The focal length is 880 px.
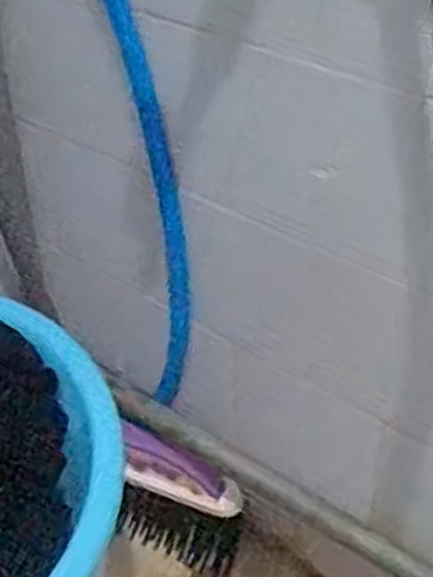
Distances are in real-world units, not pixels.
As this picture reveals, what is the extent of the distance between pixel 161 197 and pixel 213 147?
75mm

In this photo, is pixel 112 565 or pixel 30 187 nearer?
pixel 30 187

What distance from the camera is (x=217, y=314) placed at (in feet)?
2.63

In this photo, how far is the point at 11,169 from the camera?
835 millimetres

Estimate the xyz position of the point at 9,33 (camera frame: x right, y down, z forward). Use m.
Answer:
(-0.182, -0.225, 0.752)

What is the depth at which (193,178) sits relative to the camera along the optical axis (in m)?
0.71

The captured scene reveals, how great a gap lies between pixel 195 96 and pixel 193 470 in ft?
1.32

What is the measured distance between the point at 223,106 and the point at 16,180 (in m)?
0.27

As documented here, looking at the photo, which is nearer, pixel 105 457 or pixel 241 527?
pixel 105 457

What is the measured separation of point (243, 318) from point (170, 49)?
0.25 metres

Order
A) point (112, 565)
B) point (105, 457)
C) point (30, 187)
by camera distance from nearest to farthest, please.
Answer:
point (105, 457), point (30, 187), point (112, 565)

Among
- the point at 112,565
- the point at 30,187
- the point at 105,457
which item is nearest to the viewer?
the point at 105,457

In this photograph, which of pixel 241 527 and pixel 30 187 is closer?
pixel 30 187

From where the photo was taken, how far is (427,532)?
0.76m

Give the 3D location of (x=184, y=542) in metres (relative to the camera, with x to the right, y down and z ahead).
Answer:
(-0.036, 0.278, 0.993)

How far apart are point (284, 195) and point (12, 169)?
29.7 centimetres

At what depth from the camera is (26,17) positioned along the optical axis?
29.54 inches

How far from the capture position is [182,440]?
2.915 ft

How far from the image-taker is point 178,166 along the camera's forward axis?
2.345ft

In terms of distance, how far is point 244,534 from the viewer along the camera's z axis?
99.0 centimetres

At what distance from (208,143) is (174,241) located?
0.12m

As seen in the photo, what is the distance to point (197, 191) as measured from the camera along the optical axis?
2.371ft

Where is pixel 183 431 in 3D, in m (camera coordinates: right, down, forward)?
(-0.034, 0.140, 0.886)
